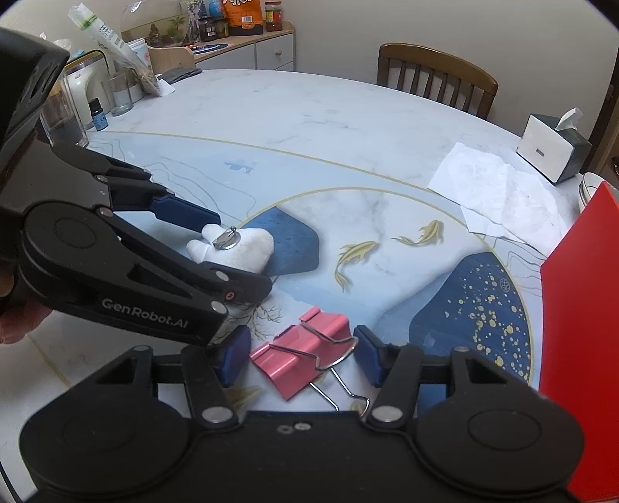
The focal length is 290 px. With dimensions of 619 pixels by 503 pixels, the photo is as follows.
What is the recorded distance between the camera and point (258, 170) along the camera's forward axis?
0.890 ft

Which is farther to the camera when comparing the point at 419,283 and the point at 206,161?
the point at 206,161

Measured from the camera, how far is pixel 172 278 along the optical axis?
4.00 inches

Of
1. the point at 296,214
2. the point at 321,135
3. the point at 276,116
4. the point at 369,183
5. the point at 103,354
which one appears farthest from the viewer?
the point at 276,116

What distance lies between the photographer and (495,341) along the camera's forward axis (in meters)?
0.162

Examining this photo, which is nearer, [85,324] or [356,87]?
[85,324]

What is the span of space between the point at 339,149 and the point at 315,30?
0.983 m

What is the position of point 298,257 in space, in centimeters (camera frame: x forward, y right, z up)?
(20.5, -0.4, 0.5)

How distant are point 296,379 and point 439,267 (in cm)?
13.7

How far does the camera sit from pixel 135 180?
15.3 centimetres

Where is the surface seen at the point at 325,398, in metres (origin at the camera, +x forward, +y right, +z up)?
(0.145, 0.012, -0.073)

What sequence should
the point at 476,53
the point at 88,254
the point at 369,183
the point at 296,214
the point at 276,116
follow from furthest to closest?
the point at 476,53 > the point at 276,116 > the point at 369,183 > the point at 296,214 > the point at 88,254

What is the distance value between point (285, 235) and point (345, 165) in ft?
0.373

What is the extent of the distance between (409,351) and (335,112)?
36.4 centimetres

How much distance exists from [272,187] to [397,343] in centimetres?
17.1

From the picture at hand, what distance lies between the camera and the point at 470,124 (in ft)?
1.225

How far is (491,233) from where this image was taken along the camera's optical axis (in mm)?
223

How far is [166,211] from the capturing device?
0.176 m

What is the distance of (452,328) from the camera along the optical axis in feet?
0.558

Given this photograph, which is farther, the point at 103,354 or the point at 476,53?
the point at 476,53

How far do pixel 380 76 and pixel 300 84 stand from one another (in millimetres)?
687

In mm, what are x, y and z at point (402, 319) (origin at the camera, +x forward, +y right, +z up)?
(176, 64, -35)

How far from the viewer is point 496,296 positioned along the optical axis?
0.184 meters
